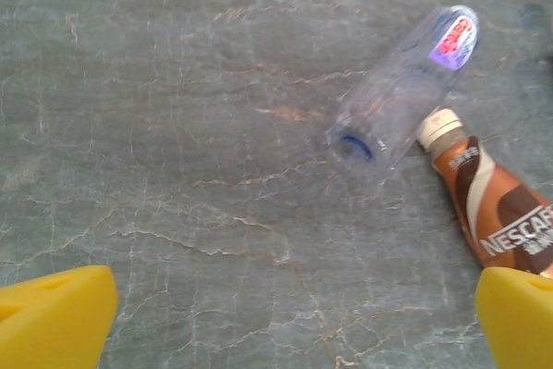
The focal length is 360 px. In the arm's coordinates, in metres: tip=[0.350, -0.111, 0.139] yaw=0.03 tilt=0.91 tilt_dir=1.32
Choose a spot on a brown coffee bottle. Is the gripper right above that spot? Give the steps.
Brown coffee bottle: pixel (510, 225)
Going straight down, the gripper lands at: (222, 297)
Error right in the picture ≈ 0.167 m
Error up in the picture ≈ 0.041 m
Picture right, in the arm's axes = (cos(yaw), sin(yaw)) = (cos(0.03), sin(0.03)) = (1.000, 0.030)
Picture up, in the arm's axes = (-sin(yaw), cos(yaw)) = (-0.030, 1.000)
Move = error right × picture right + error up × picture up = 0.167 × (1.000, 0.030) + 0.041 × (-0.030, 1.000) = (0.166, 0.046) m
Target = tip + move = (0.350, -0.111) + (0.166, 0.046) = (0.516, -0.065) m
Distance to move = √(0.166² + 0.046²) = 0.172 m
Lined up (within 0.02 m)? 0.172 ≥ 0.02, so no
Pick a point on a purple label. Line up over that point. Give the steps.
Purple label: pixel (446, 55)
Going straight down, the gripper lands at: (222, 297)
Error right in the picture ≈ 0.136 m
Error up in the picture ≈ 0.156 m
Picture right, in the arm's axes = (cos(yaw), sin(yaw)) = (cos(0.03), sin(0.03)) = (1.000, 0.030)
Picture up, in the arm's axes = (-sin(yaw), cos(yaw)) = (-0.030, 1.000)
Move = error right × picture right + error up × picture up = 0.136 × (1.000, 0.030) + 0.156 × (-0.030, 1.000) = (0.131, 0.160) m
Target = tip + move = (0.350, -0.111) + (0.131, 0.160) = (0.481, 0.049) m
Distance to move = √(0.131² + 0.160²) = 0.207 m
Lined up already (within 0.02 m)? 0.207 ≥ 0.02, so no
